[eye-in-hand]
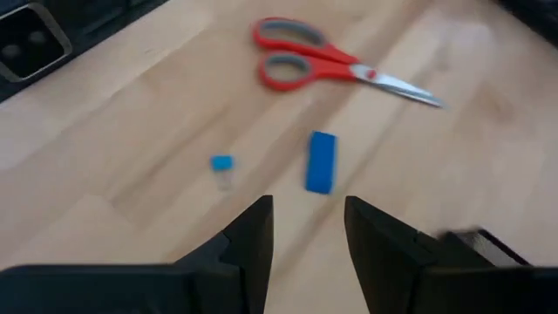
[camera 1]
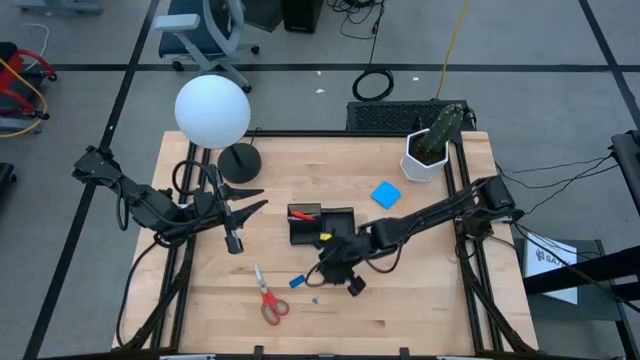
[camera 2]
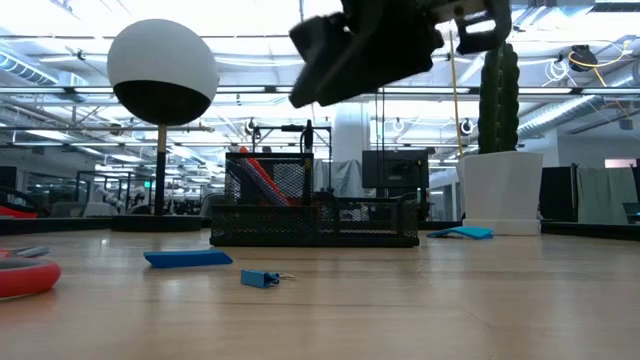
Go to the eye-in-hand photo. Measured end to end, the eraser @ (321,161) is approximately 48mm.
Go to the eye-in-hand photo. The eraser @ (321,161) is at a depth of 218mm.
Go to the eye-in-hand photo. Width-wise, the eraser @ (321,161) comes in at 23mm.
